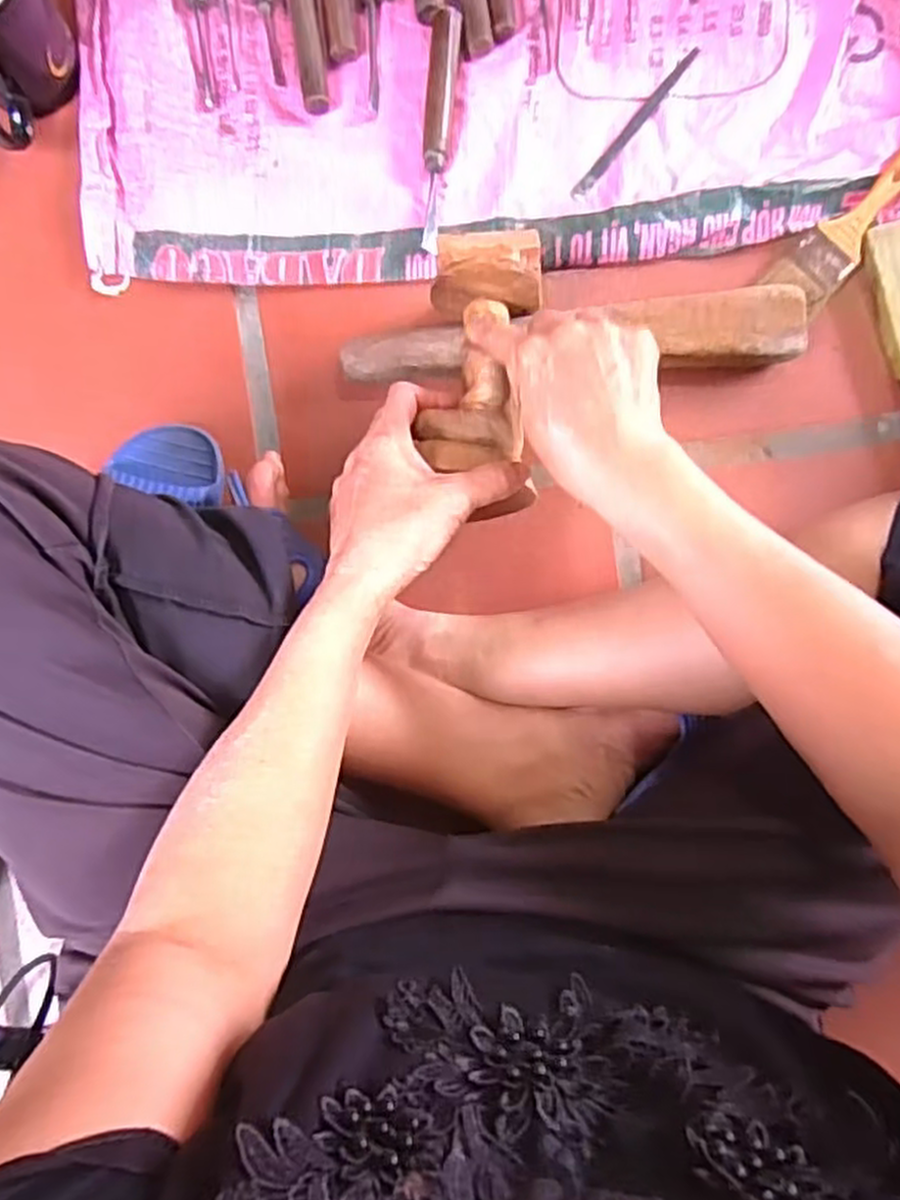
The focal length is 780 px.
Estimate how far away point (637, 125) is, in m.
0.582
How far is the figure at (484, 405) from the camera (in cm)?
51.9
